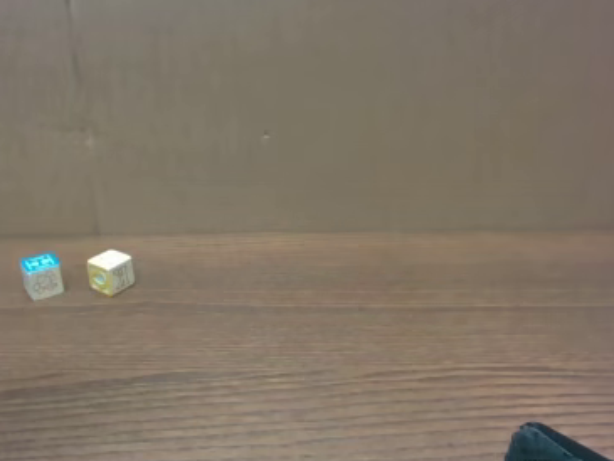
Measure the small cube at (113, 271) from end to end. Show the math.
Actual size ≈ 4.1 cm
Edges: (88, 277), (131, 268)
Size in the image = √((131 - 88)² + (277 - 268)²) = 44 px
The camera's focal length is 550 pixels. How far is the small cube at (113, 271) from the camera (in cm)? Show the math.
Distance = focal length · actual size / size in the image = 550 · 4.1 / 44 = 51.2 cm
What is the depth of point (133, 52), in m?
0.558
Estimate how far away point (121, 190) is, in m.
0.622
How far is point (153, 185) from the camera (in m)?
0.620
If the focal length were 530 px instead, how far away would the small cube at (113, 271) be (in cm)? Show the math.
Distance = focal length · actual size / size in the image = 530 · 4.1 / 44 = 49.4 cm
